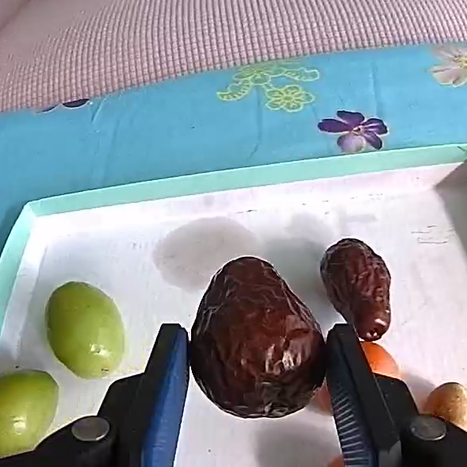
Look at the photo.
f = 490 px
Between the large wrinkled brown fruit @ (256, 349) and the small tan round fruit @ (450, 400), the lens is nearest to the large wrinkled brown fruit.
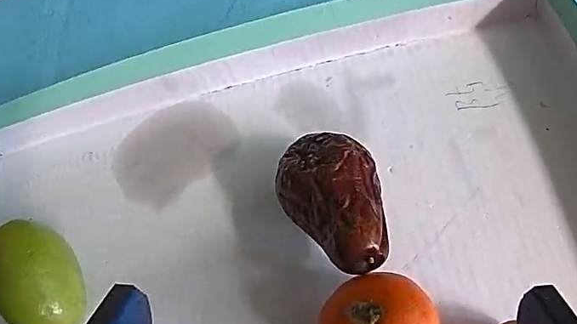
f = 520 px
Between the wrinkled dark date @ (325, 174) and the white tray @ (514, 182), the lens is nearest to the wrinkled dark date.
